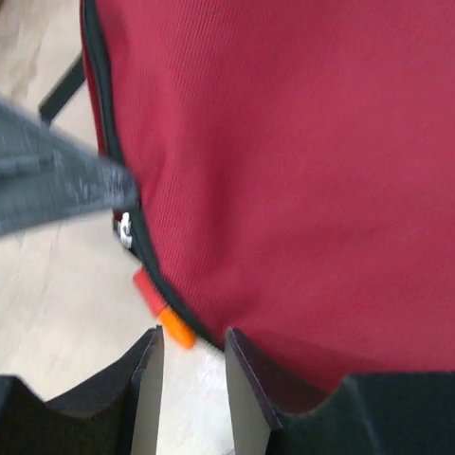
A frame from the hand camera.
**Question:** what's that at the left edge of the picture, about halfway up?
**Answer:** it's a blurry grey bar-like piece with a rounded end.

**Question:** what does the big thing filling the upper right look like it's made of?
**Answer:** ribbed woven fabric

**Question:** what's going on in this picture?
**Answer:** a gripper is reaching toward a dark red fabric item with black trim, lying on a pale surface with a small red and orange object by its edge.

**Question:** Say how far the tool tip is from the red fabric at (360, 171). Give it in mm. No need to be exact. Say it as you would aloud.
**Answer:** Ninety millimetres.

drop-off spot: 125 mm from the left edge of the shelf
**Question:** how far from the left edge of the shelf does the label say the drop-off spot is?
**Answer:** 125 mm

